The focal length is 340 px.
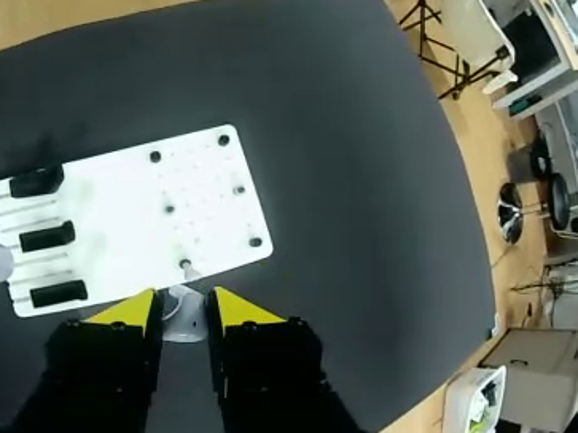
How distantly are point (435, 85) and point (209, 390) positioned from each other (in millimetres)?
1730

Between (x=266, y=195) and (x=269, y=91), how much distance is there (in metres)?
0.14

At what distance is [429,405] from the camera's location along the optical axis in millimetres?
1386

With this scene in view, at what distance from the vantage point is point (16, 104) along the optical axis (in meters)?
0.29

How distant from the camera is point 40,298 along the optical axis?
0.849 ft

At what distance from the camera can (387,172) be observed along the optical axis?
0.47m

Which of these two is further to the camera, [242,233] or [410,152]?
[410,152]

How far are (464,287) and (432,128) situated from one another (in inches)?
10.45

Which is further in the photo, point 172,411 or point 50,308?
point 172,411

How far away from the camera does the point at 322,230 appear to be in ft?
1.36

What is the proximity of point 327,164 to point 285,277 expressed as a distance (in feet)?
0.49

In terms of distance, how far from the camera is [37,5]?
2.999ft

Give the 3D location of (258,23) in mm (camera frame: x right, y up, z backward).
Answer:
(-31, 272, -422)

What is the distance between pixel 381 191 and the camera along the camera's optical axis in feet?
1.50

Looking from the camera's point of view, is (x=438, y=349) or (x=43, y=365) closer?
(x=43, y=365)

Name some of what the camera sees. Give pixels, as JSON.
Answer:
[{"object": "small pale earbud", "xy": [180, 312]}]

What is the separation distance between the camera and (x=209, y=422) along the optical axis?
1.114 feet

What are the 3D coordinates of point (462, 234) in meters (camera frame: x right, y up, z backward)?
(0.297, -0.039, -0.516)
